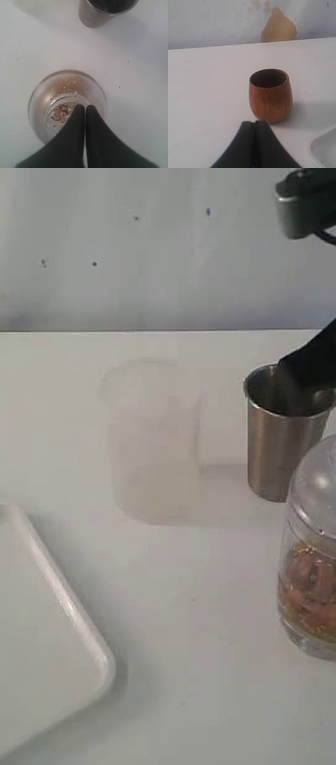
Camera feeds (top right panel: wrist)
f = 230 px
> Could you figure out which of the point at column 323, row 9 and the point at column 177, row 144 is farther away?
point at column 323, row 9
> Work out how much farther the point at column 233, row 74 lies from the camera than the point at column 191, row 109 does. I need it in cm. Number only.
10.3
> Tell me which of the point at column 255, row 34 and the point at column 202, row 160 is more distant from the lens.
point at column 255, row 34
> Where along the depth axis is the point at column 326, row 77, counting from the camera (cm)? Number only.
50.5
